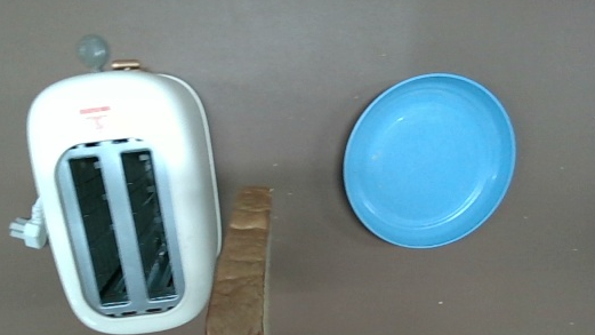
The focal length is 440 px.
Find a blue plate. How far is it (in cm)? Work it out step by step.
Location: (431, 149)
Edges: (365, 225), (493, 96)
Span in the image = sqrt((493 - 365)^2 + (225 - 96)^2) = 182 px
Physical span ≈ 19.7 cm
Distance = focal length * physical span / span in the image = 440 * 19.7 / 182 = 47.6 cm
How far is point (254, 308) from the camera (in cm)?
14.9
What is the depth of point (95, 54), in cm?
33.9
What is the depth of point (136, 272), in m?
0.376
